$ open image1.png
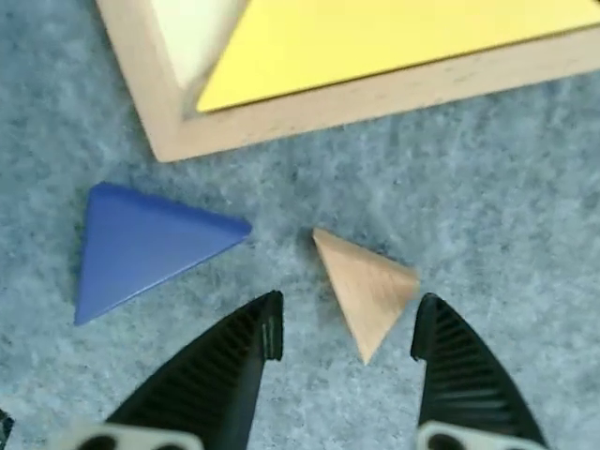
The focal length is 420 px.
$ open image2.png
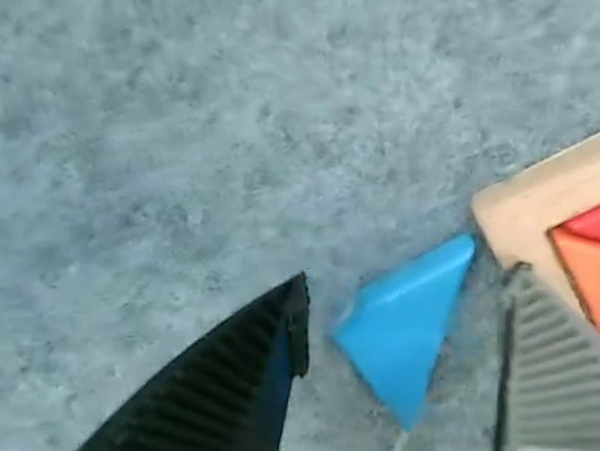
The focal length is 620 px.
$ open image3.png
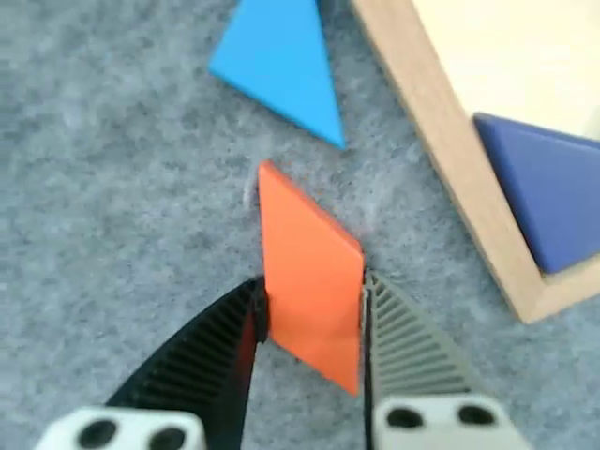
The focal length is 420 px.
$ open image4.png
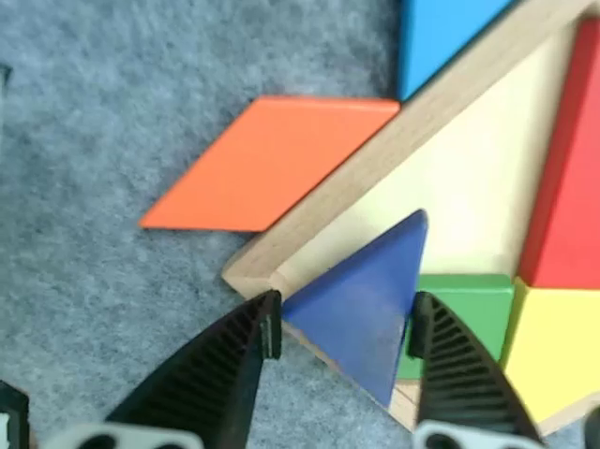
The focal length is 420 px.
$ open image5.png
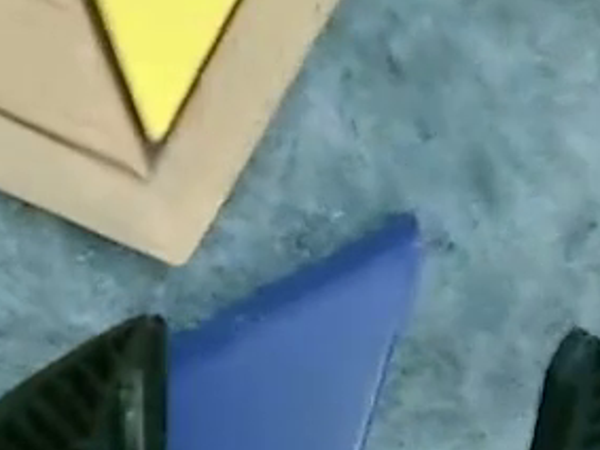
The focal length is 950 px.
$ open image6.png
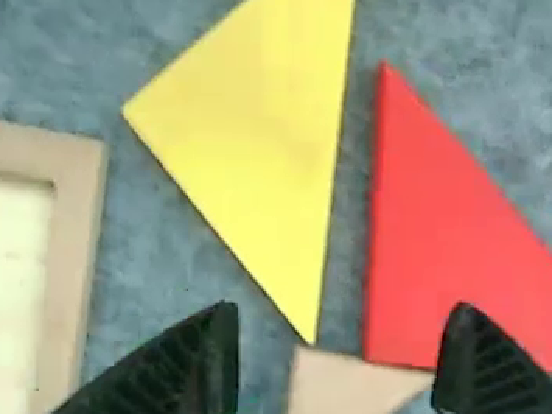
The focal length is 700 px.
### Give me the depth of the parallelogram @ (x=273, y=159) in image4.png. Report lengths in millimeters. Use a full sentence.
The distance between the lens and the parallelogram @ (x=273, y=159) in image4.png is 105 millimeters.

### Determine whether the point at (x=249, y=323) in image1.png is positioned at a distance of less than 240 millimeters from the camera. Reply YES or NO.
YES.

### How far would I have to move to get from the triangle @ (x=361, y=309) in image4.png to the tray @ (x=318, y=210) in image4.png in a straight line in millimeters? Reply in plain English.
Straight-line distance, the triangle @ (x=361, y=309) in image4.png to the tray @ (x=318, y=210) in image4.png: 28 millimeters.

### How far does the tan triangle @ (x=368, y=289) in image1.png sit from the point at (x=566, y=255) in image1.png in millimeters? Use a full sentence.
A string stretched from the point at (x=566, y=255) in image1.png to the tan triangle @ (x=368, y=289) in image1.png would measure 60 millimeters.

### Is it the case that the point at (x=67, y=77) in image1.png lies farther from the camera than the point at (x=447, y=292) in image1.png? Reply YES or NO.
NO.

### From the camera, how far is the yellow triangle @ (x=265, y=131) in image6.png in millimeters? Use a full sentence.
The camera sees the yellow triangle @ (x=265, y=131) in image6.png at a depth of 158 millimeters.

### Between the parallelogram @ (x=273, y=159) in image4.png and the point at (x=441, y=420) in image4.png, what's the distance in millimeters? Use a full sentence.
As the crow flies, the parallelogram @ (x=273, y=159) in image4.png to the point at (x=441, y=420) in image4.png is 68 millimeters.

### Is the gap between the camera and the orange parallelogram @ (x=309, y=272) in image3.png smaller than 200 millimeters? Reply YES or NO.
YES.

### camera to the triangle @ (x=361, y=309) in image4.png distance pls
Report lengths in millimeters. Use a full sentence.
The picture puts the triangle @ (x=361, y=309) in image4.png at a depth of 111 millimeters.

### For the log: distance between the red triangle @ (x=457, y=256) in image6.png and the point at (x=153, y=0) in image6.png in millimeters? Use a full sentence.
A string stretched from the red triangle @ (x=457, y=256) in image6.png to the point at (x=153, y=0) in image6.png would measure 91 millimeters.

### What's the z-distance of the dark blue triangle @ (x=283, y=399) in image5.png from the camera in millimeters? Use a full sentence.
The range from the camera to the dark blue triangle @ (x=283, y=399) in image5.png is 131 millimeters.

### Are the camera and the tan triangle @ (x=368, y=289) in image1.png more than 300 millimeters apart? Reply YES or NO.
NO.

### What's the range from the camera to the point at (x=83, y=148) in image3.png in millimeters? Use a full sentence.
The camera sees the point at (x=83, y=148) in image3.png at a depth of 118 millimeters.

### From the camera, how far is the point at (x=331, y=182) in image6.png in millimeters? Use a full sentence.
Relative to the camera, the point at (x=331, y=182) in image6.png sits at a depth of 160 millimeters.

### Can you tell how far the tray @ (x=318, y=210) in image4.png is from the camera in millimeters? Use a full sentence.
In camera coordinates, the tray @ (x=318, y=210) in image4.png has a depth of 111 millimeters.

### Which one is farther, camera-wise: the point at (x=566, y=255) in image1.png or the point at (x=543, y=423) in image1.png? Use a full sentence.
Of the point at (x=566, y=255) in image1.png and the point at (x=543, y=423) in image1.png, the one with the larger depth is the point at (x=543, y=423) in image1.png.

